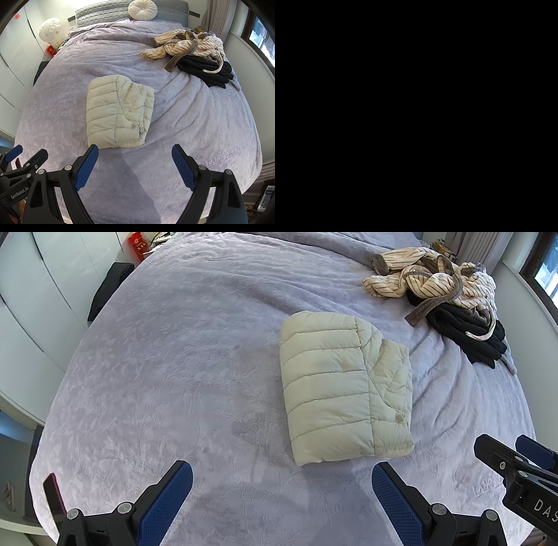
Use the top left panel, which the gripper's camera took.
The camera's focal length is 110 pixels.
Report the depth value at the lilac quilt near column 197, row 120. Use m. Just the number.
0.402

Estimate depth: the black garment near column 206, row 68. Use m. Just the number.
0.465

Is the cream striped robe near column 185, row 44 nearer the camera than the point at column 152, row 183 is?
no

